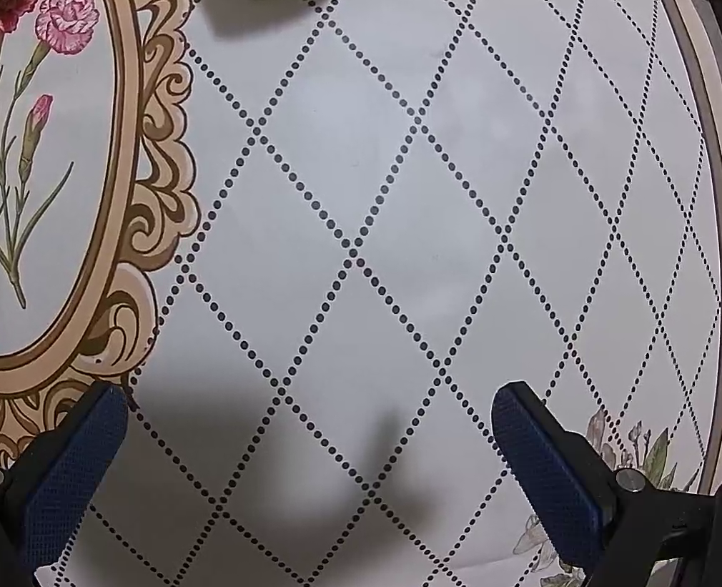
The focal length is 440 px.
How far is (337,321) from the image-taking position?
17.8 cm

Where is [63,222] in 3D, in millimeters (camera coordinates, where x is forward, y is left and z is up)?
(156, 127, 29)

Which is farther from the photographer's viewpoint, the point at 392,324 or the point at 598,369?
the point at 598,369

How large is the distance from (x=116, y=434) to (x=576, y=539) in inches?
4.33

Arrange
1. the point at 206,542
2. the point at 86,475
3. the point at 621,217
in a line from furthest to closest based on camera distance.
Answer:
the point at 621,217 → the point at 206,542 → the point at 86,475

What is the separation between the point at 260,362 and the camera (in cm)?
17.5

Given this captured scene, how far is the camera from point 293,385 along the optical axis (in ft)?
0.582

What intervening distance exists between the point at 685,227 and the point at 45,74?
0.356m

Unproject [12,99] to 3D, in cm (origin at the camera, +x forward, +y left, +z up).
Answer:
(14.6, 16.5, 9.1)

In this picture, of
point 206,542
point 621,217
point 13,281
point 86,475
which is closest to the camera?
point 86,475

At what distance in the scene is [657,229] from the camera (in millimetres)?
205

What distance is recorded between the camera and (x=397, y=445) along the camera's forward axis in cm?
18.6

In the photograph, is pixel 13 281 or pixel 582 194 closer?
pixel 13 281

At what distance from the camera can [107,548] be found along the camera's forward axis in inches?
6.60

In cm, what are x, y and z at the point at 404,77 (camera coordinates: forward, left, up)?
(17.6, -2.1, 9.3)

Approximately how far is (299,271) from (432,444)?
0.318 ft

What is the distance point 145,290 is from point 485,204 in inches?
5.85

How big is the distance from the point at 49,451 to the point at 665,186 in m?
0.290

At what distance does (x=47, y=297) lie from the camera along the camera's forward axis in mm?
157

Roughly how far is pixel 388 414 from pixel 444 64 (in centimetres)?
15.6

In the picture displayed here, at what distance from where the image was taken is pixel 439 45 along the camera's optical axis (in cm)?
17.7

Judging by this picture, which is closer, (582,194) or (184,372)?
(184,372)

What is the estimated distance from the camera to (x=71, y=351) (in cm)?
16.1
